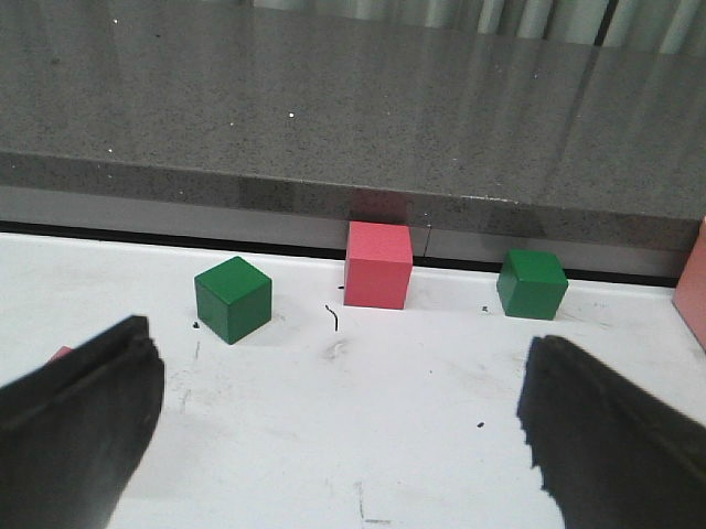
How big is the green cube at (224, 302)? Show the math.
Real span ≈ 7.3 cm
Edge pixels: (199, 319), (267, 277)
Span in pixels = √((267 - 199)² + (319 - 277)²) = 80 px
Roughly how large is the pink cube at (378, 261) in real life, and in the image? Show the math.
Real span ≈ 8.2 cm
Edge pixels: (375, 307), (382, 223)
Span in pixels = √((382 - 375)² + (307 - 223)²) = 84 px
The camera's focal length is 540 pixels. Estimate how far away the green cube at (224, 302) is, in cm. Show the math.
Depth = focal length · real span / span in pixels = 540 · 7.3 / 80 = 49.3 cm
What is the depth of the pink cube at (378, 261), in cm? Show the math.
Depth = focal length · real span / span in pixels = 540 · 8.2 / 84 = 52.7 cm
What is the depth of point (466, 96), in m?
0.754
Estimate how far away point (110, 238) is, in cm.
57.5
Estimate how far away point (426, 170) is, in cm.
56.6
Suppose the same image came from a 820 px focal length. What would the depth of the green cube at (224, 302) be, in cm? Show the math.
Depth = focal length · real span / span in pixels = 820 · 7.3 / 80 = 74.8 cm
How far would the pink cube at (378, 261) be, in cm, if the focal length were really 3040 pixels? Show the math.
Depth = focal length · real span / span in pixels = 3040 · 8.2 / 84 = 296.8 cm
